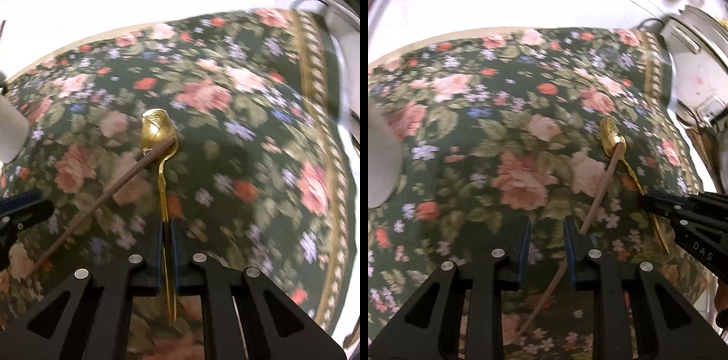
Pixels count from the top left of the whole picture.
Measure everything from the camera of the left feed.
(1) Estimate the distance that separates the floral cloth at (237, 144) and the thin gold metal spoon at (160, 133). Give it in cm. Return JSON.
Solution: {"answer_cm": 7.2}
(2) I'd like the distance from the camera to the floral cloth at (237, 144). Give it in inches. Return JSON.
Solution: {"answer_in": 5.9}
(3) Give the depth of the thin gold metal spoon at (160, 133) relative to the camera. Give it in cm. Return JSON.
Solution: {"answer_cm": 13.6}
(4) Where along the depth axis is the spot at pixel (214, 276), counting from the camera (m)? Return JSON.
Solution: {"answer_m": 0.067}
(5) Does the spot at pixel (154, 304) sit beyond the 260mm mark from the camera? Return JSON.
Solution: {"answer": false}
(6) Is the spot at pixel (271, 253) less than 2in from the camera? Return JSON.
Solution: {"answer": false}
